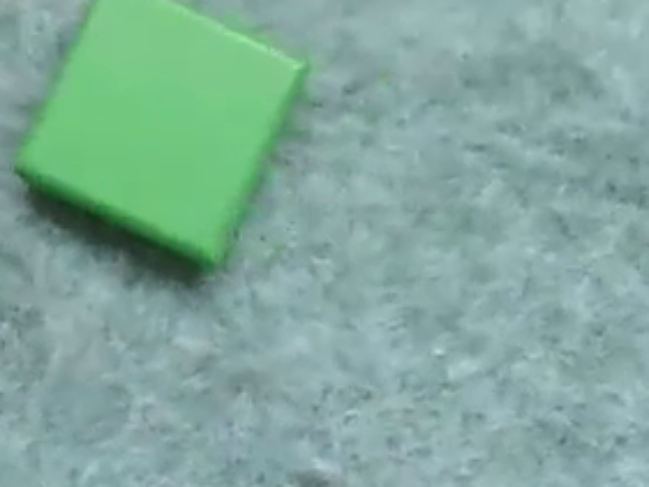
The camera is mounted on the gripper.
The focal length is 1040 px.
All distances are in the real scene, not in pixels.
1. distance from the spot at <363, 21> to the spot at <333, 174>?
Around 25 mm
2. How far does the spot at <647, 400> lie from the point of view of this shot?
Around 175 mm
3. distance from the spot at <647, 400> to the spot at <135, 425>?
Around 84 mm
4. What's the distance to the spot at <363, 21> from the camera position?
Around 177 mm
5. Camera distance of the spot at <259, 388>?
Around 169 mm
